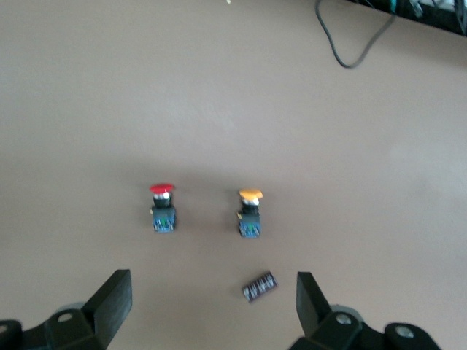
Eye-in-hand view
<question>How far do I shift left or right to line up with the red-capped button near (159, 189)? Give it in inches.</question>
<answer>4 in left</answer>
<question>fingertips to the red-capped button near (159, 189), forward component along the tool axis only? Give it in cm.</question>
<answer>roughly 30 cm</answer>
